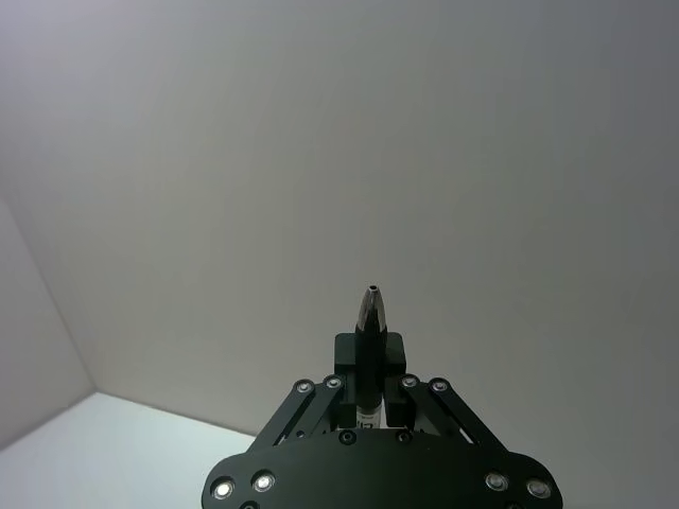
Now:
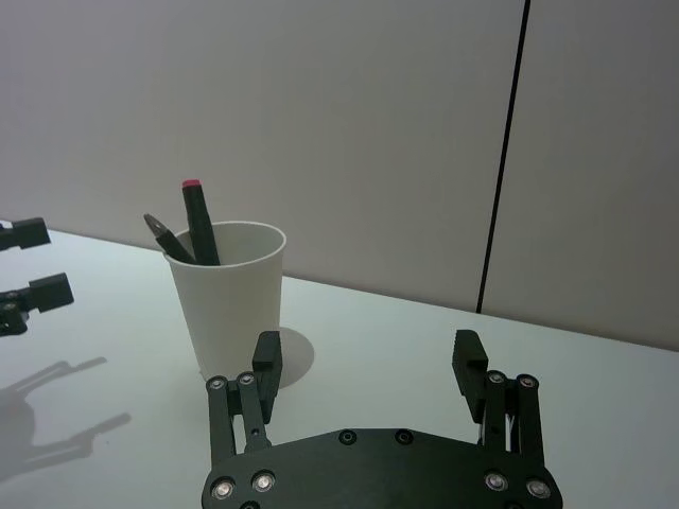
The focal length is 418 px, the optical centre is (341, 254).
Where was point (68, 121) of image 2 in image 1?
[191, 325]
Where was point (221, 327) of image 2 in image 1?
out of view
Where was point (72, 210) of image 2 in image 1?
[207, 402]
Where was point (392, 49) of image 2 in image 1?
[520, 232]
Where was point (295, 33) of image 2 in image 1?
[392, 228]
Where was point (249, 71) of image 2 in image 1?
[349, 271]
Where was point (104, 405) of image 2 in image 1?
out of view
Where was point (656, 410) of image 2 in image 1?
out of view
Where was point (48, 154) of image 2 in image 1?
[180, 353]
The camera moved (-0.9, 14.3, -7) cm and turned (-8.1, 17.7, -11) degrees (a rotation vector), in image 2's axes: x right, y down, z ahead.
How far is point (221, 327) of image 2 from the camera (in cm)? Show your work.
In image 1: out of view, so can't triangulate
Depth ≈ 29.2 cm
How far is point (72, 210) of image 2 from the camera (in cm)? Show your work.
In image 1: (207, 402)
Lens distortion: small
With the camera's turn undone = (207, 402) rotated by (8.1, -17.7, 11) degrees = (27, 313)
Disparity in y = 313 - 210 = 103 px
Pixels from centre = 313 - 254 = 59 px
Depth = (focal length × move down - pixels from centre × move ahead) / disparity = (418 × 14.3 - 59 × (-7)) / 103 = (5977.4 - (-413)) / 103 = 6390.4 / 103 = 62.0 cm
